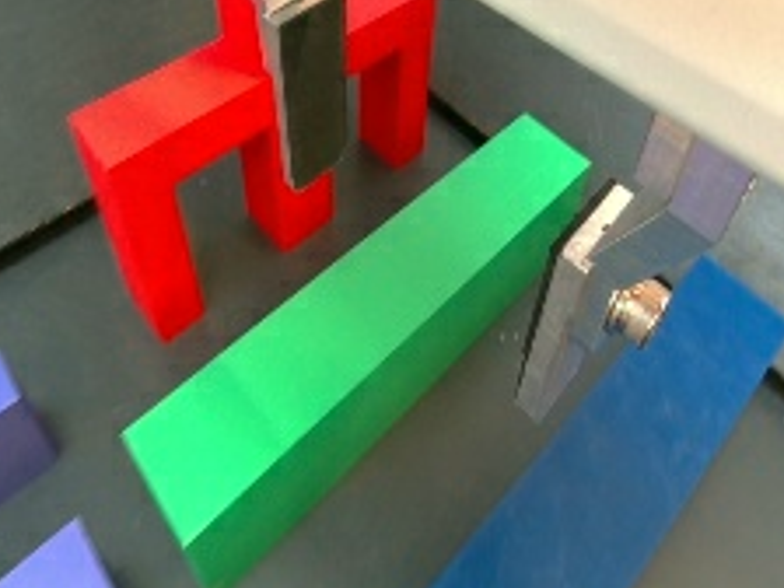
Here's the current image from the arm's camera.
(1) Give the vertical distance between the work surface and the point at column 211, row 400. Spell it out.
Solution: four centimetres
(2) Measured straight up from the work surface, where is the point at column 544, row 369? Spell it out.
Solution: eight centimetres
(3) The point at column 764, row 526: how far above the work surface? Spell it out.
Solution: zero centimetres
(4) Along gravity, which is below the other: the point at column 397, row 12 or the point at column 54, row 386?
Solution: the point at column 54, row 386
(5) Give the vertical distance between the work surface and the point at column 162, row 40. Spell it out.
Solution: four centimetres
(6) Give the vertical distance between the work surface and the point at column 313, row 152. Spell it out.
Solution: eight centimetres
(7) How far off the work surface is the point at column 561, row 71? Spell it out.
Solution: four centimetres
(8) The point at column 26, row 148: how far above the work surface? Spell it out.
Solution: three centimetres
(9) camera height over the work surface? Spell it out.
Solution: eighteen centimetres
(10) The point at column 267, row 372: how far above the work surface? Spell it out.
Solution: four centimetres
